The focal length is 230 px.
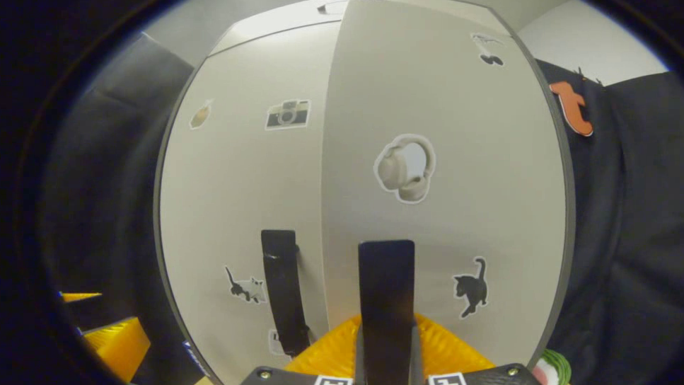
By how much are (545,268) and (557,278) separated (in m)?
0.027

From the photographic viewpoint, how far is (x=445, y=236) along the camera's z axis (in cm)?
15.5

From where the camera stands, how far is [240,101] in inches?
8.65

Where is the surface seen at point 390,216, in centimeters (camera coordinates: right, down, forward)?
(3.5, 1.9, 15.9)

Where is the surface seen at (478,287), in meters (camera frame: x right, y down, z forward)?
(0.112, 0.089, 0.148)

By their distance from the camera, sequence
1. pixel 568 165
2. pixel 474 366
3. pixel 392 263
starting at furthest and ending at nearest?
1. pixel 568 165
2. pixel 392 263
3. pixel 474 366

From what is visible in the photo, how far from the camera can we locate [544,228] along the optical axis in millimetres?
144

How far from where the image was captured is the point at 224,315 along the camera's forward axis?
0.581 feet

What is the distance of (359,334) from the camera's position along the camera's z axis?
3.95 inches

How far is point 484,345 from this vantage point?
135 mm

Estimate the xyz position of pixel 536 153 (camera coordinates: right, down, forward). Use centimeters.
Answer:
(17.9, -5.1, 15.3)

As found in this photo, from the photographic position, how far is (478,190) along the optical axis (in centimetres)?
15.8

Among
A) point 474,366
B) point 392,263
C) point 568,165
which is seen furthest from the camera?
point 568,165

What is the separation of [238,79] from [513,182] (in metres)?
0.325

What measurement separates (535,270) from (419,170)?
6.20 inches

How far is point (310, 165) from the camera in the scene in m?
0.192

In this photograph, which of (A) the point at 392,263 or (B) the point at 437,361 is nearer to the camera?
(B) the point at 437,361

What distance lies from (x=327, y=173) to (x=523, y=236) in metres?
0.180

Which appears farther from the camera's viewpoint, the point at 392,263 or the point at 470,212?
the point at 470,212

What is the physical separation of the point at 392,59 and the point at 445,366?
0.844 feet

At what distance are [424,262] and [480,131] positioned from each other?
0.136 meters

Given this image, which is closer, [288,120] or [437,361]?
[437,361]

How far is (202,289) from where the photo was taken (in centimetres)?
18.6
